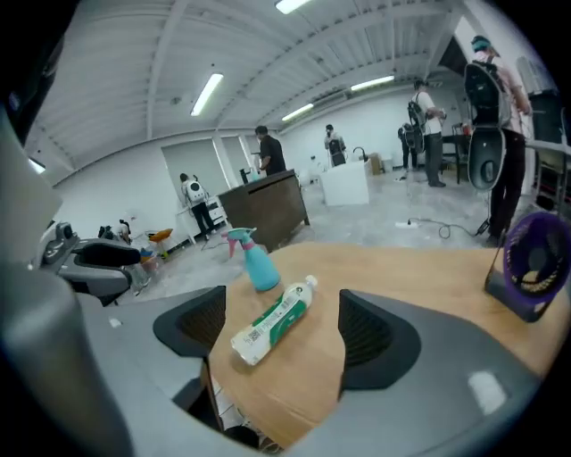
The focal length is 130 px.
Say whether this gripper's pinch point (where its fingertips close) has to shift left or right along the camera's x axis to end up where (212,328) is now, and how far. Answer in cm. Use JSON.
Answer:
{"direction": "left", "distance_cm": 3.6}

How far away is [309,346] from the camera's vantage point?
7.48 inches

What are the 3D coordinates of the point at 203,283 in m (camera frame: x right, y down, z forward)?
(-0.851, 0.627, 1.267)

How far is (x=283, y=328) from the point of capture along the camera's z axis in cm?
21.2

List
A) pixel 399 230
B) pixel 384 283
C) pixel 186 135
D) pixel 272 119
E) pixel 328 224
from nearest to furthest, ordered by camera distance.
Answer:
pixel 384 283, pixel 399 230, pixel 328 224, pixel 186 135, pixel 272 119

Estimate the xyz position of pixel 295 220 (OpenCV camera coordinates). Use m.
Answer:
(0.144, -0.060, 1.500)

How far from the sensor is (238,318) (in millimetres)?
293

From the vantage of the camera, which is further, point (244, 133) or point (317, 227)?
point (244, 133)

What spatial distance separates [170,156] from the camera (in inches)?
103.38

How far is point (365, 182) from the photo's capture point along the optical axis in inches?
65.40

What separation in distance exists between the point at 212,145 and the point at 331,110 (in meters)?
3.99

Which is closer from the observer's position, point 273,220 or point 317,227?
point 273,220

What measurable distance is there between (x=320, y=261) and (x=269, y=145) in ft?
6.29

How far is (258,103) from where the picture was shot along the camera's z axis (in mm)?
2920

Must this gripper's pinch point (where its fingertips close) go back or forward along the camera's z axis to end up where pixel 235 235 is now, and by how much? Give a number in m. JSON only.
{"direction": "forward", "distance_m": 0.215}

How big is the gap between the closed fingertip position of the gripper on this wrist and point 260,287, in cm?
28.3

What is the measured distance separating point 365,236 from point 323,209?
42.15 inches

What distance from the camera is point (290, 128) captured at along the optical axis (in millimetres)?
4687

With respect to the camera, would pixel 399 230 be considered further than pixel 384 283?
Yes

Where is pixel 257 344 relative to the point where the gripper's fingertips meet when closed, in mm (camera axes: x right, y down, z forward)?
(-35, 145, 71)

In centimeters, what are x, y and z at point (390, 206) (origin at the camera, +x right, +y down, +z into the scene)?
(136.3, -23.7, 143.7)

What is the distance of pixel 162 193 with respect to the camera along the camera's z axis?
256.4cm

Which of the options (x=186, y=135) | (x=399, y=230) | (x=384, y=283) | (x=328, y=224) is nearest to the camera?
(x=384, y=283)

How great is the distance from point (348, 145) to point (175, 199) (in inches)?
214.87

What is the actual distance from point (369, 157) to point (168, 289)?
5.44 metres

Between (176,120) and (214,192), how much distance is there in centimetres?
212.2

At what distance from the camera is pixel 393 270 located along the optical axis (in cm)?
26.7
